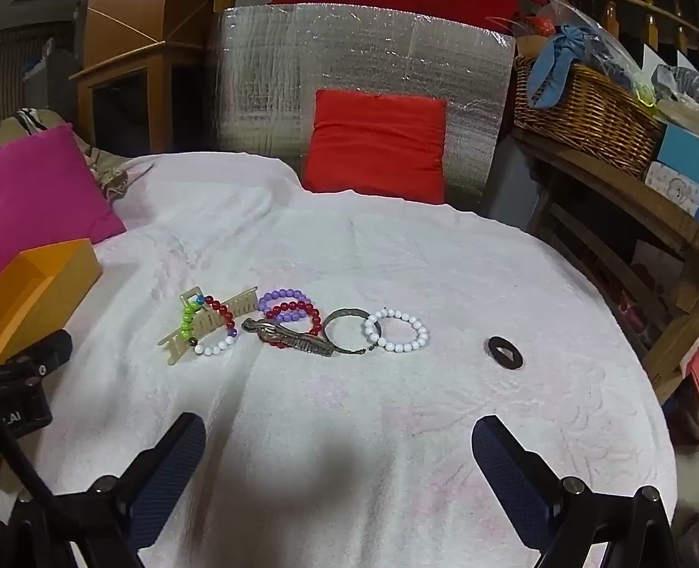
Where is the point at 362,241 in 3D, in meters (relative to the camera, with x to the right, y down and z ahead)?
(0.021, -0.071, 0.529)

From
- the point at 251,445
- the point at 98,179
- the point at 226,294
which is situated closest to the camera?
the point at 251,445

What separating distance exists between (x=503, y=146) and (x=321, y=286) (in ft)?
3.093

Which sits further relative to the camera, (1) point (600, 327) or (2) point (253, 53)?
(2) point (253, 53)

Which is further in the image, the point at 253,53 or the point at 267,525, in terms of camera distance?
the point at 253,53

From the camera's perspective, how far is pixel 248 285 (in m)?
0.396

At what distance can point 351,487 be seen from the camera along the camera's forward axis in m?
0.209

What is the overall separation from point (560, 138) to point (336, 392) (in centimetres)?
75.1

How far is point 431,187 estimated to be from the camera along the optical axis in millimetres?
862

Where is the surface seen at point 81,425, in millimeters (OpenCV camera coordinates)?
(-255, 126, 204)

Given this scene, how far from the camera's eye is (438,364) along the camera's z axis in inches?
12.67

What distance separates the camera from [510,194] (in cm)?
106.1

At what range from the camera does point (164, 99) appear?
760mm

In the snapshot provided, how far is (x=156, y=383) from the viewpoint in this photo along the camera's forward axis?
0.860ft

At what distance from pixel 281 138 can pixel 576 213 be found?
104.1cm

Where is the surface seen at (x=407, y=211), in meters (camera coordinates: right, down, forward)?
(0.128, -0.161, 0.691)

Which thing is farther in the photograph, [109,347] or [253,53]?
[253,53]

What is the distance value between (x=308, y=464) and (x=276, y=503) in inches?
1.66

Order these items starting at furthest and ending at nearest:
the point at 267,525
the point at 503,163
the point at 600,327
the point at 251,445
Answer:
1. the point at 503,163
2. the point at 600,327
3. the point at 251,445
4. the point at 267,525

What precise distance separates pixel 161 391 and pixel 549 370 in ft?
1.434

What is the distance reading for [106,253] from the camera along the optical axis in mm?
453

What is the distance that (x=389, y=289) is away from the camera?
1.352 ft

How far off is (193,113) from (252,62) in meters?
0.268
